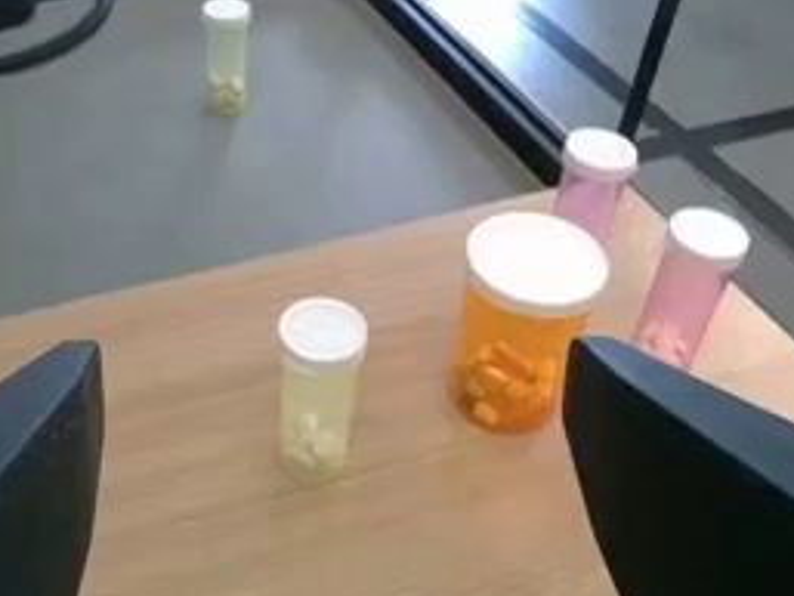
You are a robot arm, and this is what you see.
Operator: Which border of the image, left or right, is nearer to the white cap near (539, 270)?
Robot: Right.
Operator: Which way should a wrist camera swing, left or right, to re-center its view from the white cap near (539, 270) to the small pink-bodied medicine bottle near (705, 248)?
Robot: Right.
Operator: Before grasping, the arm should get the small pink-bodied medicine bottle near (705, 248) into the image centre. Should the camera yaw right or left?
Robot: Right.
